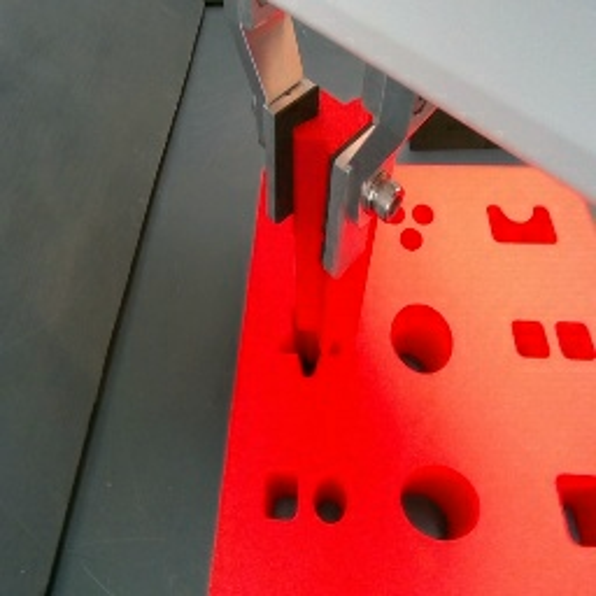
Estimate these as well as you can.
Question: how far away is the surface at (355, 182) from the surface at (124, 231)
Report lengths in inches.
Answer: roughly 9.9 in

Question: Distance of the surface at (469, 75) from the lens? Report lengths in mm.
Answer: roughly 64 mm

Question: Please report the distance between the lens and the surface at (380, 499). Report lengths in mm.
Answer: roughly 180 mm

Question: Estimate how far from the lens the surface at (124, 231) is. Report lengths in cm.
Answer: roughly 31.0 cm

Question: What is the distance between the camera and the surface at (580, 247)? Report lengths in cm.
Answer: roughly 23.5 cm

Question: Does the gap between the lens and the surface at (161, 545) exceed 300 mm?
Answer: no

